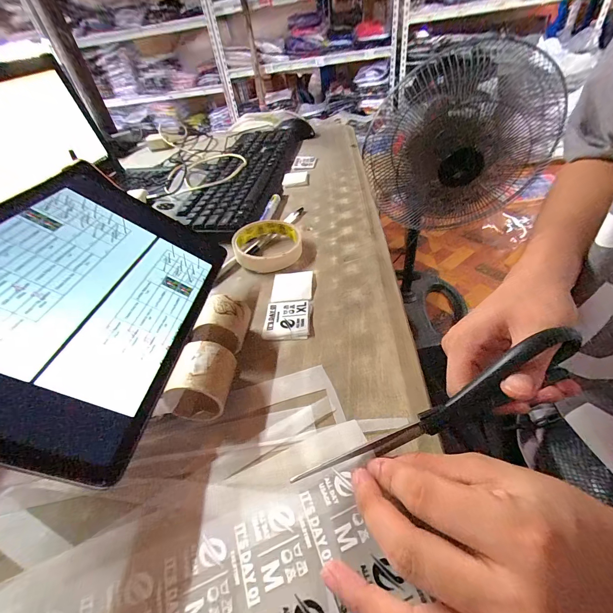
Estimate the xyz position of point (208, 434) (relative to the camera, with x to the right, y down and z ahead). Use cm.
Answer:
(-7.1, 9.3, 22.5)

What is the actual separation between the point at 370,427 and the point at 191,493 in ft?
0.403

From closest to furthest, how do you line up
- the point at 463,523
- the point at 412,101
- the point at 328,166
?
the point at 463,523, the point at 328,166, the point at 412,101

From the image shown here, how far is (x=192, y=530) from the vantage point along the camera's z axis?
18.2 cm

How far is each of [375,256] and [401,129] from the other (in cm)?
63.3

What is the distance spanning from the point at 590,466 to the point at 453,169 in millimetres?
689

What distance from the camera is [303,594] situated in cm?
15.7

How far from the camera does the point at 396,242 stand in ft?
6.092

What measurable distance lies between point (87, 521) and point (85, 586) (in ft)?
0.109

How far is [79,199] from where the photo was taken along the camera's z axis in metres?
0.277

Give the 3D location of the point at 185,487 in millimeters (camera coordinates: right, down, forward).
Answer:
(-78, 116, 199)

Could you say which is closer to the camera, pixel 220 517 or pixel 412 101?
pixel 220 517

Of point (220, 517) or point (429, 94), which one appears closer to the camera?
point (220, 517)

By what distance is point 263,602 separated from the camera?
0.513ft

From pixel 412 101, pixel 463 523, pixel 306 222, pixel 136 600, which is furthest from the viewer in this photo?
pixel 412 101

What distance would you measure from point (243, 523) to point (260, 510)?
1.2cm

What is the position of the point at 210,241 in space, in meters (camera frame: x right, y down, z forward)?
(-0.132, -0.089, 0.427)

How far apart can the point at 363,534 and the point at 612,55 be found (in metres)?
0.404

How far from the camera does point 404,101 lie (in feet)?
2.528

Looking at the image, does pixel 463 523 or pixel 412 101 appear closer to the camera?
pixel 463 523

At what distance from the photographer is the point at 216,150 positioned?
0.777 m

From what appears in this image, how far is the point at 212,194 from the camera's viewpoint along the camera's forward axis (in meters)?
0.516

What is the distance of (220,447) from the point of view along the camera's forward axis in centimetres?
21.5
